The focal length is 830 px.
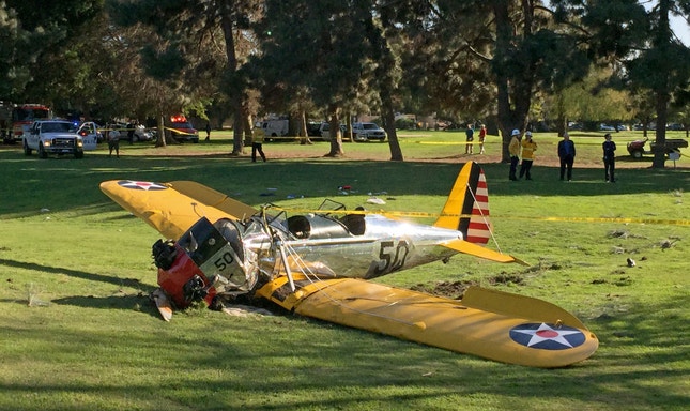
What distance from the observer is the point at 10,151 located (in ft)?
167

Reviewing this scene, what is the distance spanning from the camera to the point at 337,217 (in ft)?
41.5

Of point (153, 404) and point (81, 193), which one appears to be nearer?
point (153, 404)

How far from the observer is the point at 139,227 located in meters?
20.3

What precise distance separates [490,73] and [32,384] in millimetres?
33760

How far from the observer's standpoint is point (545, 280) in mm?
14109

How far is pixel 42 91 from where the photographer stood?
59469 millimetres

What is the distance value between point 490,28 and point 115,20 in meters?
20.3

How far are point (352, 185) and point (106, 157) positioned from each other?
20496 mm

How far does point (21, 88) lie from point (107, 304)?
4615cm

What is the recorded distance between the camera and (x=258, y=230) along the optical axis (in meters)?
11.4

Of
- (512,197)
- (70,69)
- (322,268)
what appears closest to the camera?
(322,268)

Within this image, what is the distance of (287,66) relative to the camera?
1533 inches

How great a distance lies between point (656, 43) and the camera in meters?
33.8

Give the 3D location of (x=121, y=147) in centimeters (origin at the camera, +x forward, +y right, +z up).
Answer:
(6288, -1695, 442)

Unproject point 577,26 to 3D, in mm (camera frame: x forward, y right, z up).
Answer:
(37156, 10403, 8030)

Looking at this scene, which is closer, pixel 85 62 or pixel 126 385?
pixel 126 385

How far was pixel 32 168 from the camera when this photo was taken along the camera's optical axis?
3356cm

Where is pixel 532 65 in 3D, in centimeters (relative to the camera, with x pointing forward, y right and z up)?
(3584, 809, 604)

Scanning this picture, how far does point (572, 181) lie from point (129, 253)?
59.9 feet

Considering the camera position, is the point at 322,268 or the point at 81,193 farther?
the point at 81,193

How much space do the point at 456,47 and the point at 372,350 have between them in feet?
102

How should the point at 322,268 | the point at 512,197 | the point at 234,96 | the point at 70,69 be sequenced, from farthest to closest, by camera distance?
the point at 70,69
the point at 234,96
the point at 512,197
the point at 322,268
